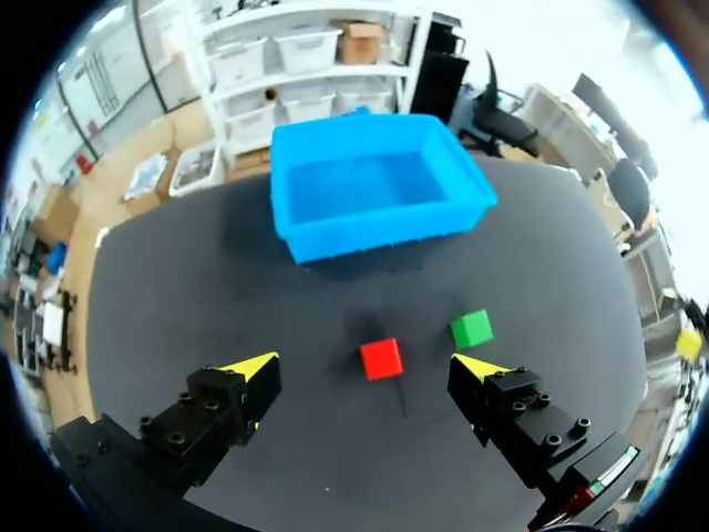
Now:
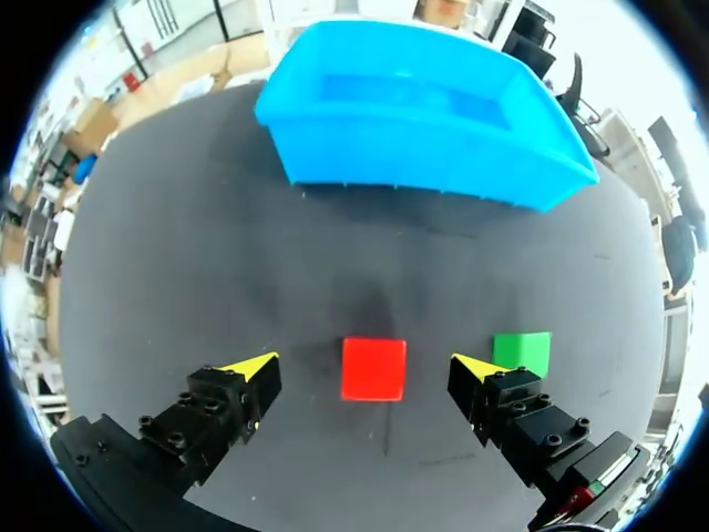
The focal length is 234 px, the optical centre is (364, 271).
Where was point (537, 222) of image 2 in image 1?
[465, 240]
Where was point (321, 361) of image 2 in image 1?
[349, 367]
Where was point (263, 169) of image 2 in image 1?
[272, 256]
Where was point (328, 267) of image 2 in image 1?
[337, 311]
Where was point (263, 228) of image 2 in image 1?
[288, 297]
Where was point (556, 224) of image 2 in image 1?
[481, 235]
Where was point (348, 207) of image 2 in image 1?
[338, 271]
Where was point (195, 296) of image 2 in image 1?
[252, 351]
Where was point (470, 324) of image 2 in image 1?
[431, 320]
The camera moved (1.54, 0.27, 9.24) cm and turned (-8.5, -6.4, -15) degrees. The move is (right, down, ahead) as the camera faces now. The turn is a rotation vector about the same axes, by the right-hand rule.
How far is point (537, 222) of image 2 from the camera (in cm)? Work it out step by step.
In image 1: (465, 240)
Lens distortion: too large to triangulate
Depth by eye ≈ 16.2 cm
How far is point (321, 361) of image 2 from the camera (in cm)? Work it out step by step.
In image 1: (349, 367)
Lens distortion: small
With the camera's turn undone = (349, 367) rotated by (8.5, 6.4, 15) degrees = (356, 325)
Shift in y = 325 − 361 = -36 px
Pixels from centre = 325 − 271 = 54 px
Depth = (focal length × move down − pixels from centre × move ahead) ÷ shift = (234 × 0.27 − 54 × 9.24) ÷ (-36) = (63.18 − 498.96) ÷ (-36) = -435.78 ÷ (-36) = 12.1 cm
